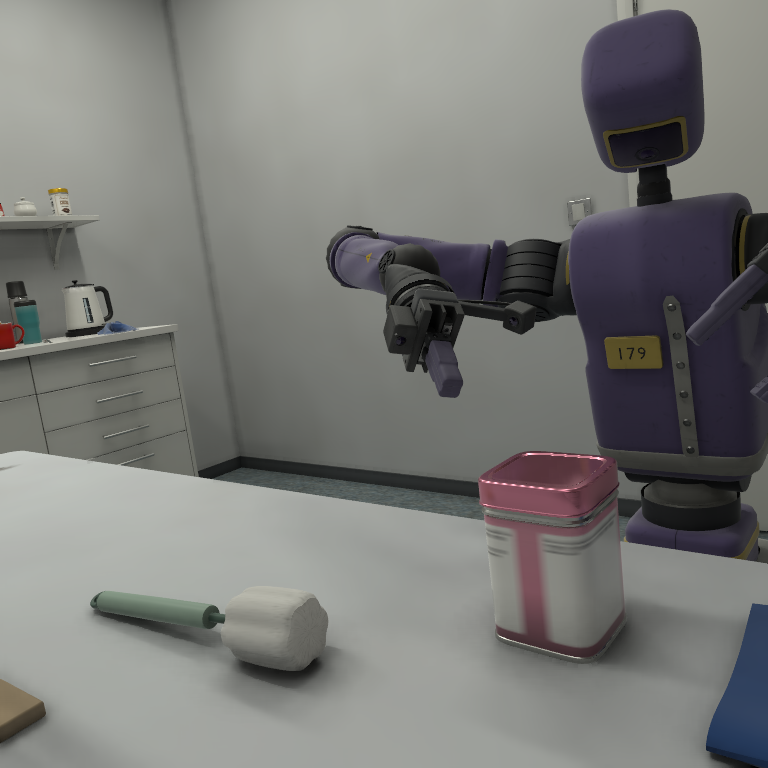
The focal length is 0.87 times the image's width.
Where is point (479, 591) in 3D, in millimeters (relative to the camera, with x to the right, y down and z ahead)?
(77, 166, 538)

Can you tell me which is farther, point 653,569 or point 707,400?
point 707,400

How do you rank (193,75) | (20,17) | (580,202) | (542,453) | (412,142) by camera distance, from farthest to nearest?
(193,75) > (20,17) > (412,142) > (580,202) > (542,453)

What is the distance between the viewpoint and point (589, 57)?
0.66 m

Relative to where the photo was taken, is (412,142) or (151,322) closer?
(412,142)

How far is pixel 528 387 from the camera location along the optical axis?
8.832ft

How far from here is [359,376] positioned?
10.644ft

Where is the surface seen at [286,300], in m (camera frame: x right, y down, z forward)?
(-0.501, -0.429, 3.451)

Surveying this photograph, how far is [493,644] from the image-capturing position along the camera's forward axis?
461 mm

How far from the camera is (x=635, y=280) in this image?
74.4 cm

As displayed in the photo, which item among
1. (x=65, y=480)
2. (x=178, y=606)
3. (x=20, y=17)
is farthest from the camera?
(x=20, y=17)

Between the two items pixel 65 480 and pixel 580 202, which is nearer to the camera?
pixel 65 480

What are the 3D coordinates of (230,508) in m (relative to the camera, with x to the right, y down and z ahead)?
(-0.189, 0.153, 0.826)

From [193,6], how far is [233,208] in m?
1.02

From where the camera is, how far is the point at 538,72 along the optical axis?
7.914 feet

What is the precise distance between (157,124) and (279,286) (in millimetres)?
1078

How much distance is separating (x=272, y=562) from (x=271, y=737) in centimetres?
25.8

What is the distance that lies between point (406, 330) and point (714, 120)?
77.72 inches

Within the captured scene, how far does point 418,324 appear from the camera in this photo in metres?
0.60

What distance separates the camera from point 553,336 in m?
2.58

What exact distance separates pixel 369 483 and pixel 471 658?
290.8cm

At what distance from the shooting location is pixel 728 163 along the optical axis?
210.3 centimetres

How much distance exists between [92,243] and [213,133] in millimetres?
868
